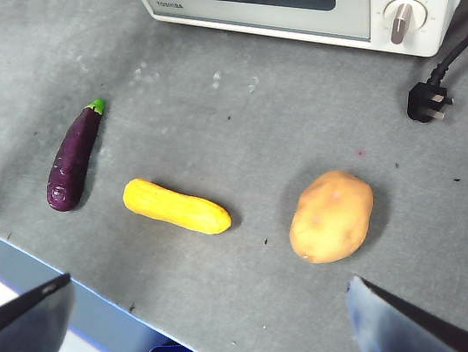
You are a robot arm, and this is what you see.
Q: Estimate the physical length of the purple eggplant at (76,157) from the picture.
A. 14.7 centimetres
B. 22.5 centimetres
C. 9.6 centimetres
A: A
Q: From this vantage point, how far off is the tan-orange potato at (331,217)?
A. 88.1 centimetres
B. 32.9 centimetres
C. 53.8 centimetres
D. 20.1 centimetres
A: B
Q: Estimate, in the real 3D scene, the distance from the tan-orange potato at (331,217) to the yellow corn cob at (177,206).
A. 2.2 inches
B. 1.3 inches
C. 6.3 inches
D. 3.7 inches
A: C
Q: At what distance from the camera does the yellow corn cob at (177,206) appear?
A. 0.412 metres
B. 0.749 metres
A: A
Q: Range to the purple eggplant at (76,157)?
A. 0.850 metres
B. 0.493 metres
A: B
